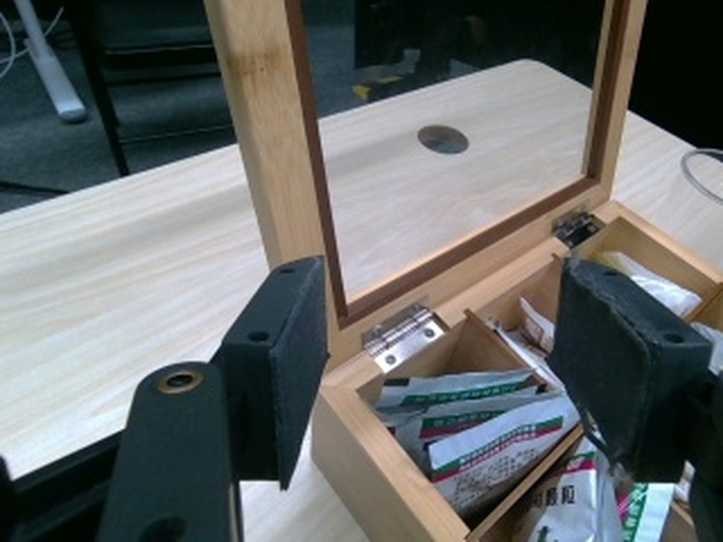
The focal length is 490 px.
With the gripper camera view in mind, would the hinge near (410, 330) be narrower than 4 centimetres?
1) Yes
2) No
1
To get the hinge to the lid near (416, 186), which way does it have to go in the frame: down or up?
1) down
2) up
2
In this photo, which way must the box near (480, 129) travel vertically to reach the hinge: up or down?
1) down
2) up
1
